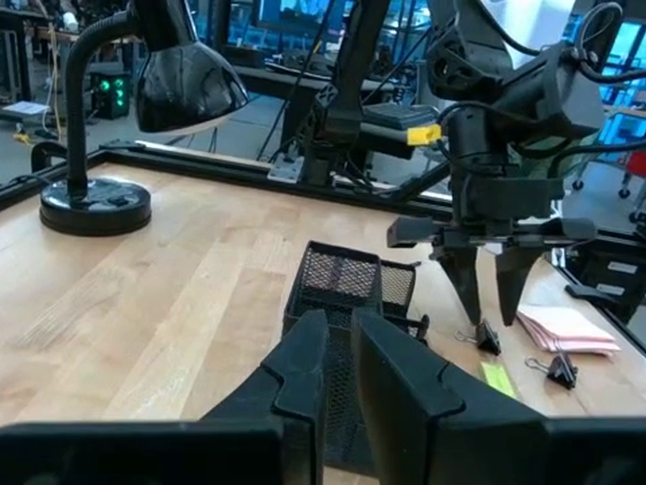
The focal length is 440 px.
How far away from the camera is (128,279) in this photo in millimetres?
414

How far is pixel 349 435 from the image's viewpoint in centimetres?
27.3

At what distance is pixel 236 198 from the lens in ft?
2.211

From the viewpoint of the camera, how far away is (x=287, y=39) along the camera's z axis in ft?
4.466

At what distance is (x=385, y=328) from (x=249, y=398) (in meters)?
0.039

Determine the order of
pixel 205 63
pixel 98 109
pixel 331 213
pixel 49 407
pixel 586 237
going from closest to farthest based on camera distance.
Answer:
pixel 49 407
pixel 586 237
pixel 205 63
pixel 331 213
pixel 98 109

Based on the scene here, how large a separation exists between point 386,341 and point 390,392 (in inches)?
0.44

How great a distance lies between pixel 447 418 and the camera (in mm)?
59

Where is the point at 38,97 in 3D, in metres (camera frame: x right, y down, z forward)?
(-2.648, -1.348, 3.873)

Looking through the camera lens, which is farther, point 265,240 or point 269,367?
point 265,240

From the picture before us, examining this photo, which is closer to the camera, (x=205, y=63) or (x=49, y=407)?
(x=49, y=407)

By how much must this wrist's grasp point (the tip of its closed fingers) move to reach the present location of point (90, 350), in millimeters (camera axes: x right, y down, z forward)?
(-179, 62, 207)

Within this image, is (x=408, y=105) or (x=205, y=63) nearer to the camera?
(x=205, y=63)

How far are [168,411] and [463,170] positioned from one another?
12.29 inches

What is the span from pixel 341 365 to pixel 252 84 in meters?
1.168

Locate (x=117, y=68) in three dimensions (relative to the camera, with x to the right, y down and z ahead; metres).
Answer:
(-2.451, -2.082, 5.045)

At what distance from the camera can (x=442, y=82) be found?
16.53 inches

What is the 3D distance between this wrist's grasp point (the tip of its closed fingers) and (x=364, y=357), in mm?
18

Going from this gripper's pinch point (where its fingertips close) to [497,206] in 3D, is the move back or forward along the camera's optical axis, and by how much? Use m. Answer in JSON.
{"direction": "forward", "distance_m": 0.251}

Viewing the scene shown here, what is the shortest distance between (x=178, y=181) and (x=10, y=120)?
4.014m

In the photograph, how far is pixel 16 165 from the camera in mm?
2979

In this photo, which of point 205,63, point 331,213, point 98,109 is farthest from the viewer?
point 98,109

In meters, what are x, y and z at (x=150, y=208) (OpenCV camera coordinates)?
(-0.219, -0.043, 0.538)

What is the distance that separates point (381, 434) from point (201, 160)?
0.752 meters

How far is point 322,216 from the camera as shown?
26.44 inches

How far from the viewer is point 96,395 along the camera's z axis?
280 mm

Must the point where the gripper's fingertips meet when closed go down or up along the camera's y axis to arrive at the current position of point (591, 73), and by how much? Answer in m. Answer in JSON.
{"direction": "up", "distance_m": 0.150}
